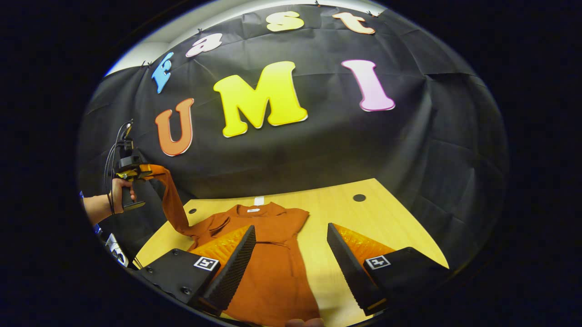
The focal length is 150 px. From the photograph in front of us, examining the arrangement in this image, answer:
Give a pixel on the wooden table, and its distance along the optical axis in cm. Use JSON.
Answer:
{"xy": [391, 222], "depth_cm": 37.3}

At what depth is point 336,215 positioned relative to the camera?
0.490m

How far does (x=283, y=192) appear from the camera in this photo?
729 mm

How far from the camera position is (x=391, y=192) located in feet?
2.238

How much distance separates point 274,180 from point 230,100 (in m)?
0.460

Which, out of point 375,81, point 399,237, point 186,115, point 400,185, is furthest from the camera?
point 400,185

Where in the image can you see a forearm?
(97, 206)

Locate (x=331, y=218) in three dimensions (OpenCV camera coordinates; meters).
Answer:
(0.141, 0.208, 0.483)

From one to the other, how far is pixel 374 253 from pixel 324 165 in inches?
22.69

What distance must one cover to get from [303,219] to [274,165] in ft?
0.942

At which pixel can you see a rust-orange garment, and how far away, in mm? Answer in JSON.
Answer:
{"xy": [273, 272], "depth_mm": 285}

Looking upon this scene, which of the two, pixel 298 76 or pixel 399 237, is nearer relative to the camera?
pixel 399 237

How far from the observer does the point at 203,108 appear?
532mm

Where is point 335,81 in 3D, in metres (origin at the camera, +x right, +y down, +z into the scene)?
(0.179, -0.397, 0.482)

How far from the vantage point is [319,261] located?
31.0 cm

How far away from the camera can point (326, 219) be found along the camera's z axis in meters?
0.485

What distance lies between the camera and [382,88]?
464 millimetres

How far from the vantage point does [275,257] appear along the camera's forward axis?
34.0 centimetres

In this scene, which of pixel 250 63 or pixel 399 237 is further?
pixel 250 63

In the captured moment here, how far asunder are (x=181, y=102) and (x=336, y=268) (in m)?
0.963
